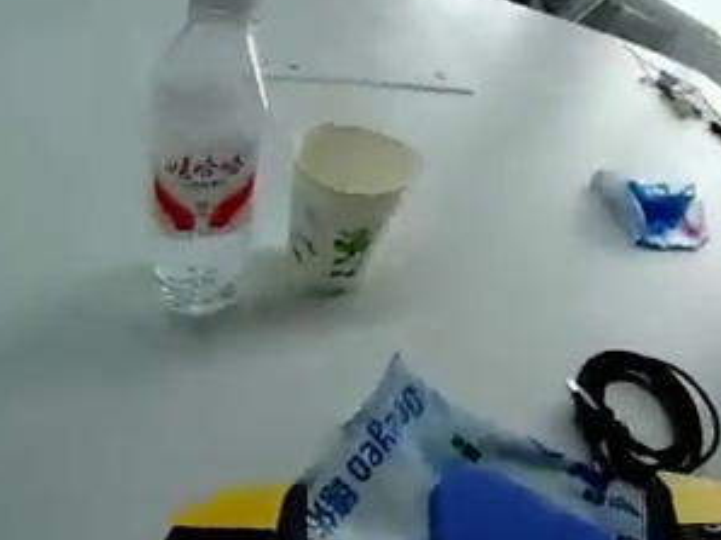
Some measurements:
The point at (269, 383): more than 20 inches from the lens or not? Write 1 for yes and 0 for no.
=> 0
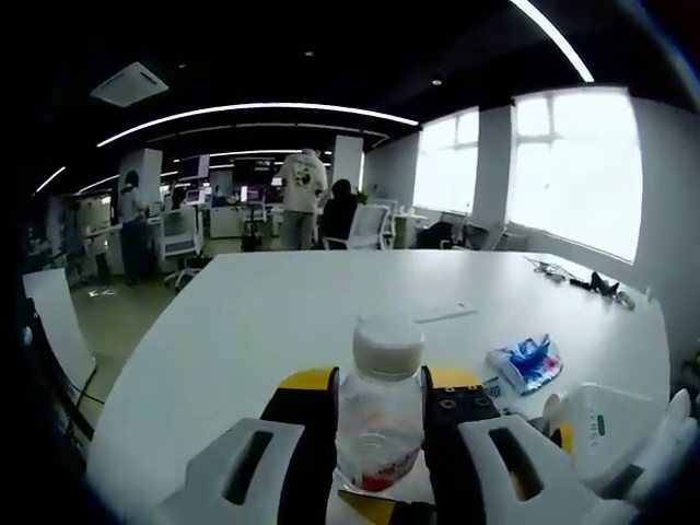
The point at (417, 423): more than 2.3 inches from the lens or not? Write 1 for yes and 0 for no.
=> 1
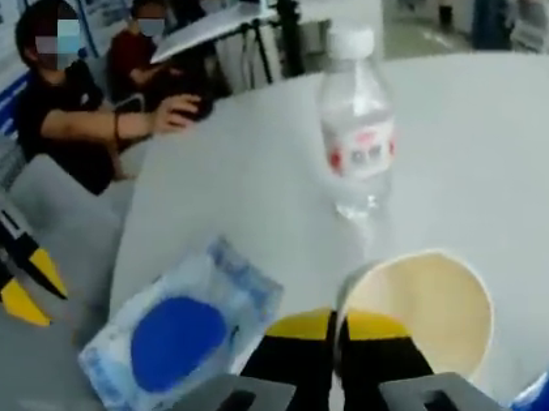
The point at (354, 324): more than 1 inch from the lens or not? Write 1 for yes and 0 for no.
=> 1
